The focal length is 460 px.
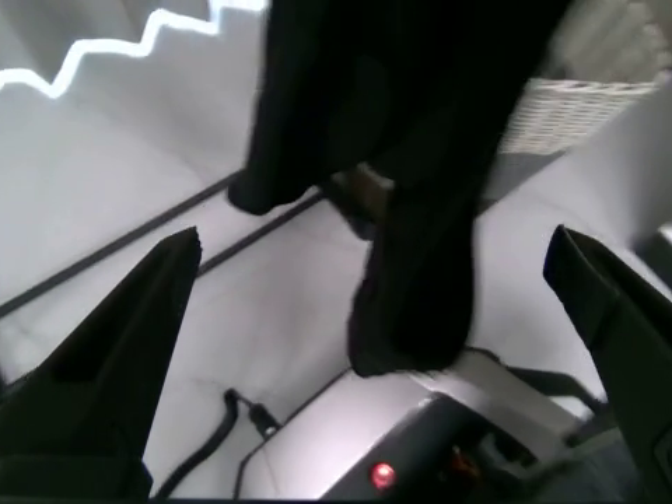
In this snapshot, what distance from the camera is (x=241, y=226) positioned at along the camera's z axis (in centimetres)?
93.9

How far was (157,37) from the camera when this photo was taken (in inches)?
44.90

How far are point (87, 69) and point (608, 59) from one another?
1084 millimetres

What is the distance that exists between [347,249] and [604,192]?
623mm

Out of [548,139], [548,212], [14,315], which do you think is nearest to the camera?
[548,139]

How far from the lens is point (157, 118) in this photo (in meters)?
1.038

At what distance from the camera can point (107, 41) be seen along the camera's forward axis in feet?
3.600

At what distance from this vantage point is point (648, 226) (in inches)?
40.60

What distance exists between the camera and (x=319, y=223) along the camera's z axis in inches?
37.71

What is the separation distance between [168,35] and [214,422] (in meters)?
0.937

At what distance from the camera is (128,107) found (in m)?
1.045

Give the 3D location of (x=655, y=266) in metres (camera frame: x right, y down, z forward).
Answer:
(0.680, 0.031, 0.965)

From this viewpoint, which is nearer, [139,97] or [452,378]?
[452,378]

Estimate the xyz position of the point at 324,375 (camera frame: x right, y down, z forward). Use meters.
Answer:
(-0.022, 0.223, 0.825)

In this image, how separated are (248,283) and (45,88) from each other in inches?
26.74

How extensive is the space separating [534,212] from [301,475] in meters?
0.768

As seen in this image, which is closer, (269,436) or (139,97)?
(269,436)

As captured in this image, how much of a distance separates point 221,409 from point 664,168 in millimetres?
1150

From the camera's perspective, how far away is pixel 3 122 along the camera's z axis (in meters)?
0.995

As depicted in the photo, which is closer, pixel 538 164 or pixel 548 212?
pixel 538 164

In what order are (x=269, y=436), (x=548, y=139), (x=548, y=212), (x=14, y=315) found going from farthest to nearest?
(x=548, y=212)
(x=14, y=315)
(x=548, y=139)
(x=269, y=436)

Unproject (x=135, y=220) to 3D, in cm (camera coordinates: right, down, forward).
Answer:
(-40.6, -6.4, 92.4)

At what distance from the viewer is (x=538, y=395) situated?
0.609 metres
